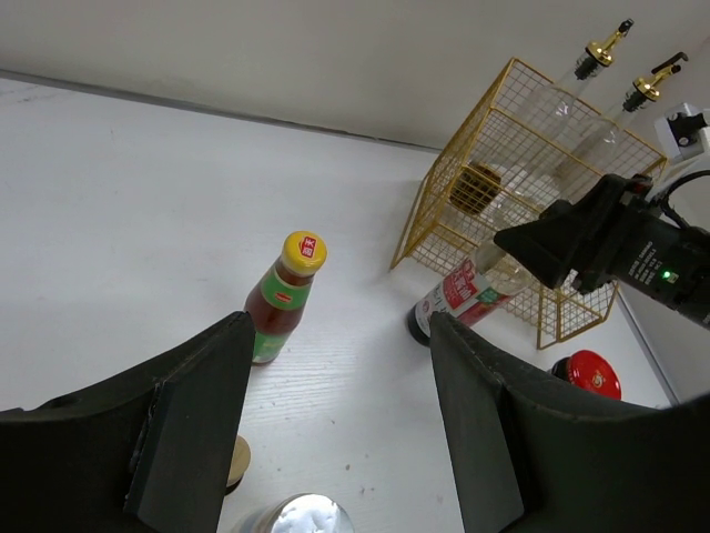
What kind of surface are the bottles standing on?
They are on a flat white tabletop or counter.
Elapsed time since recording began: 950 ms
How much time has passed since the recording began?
950 ms have passed since the recording began.
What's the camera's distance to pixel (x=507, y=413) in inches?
2.9 in
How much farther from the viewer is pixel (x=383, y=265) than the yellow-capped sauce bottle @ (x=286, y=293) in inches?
9.9 in
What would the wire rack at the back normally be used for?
It is normally used for holding and organizing items such as bottles and jars.
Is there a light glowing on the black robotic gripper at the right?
Yes, a small green light is glowing on it.
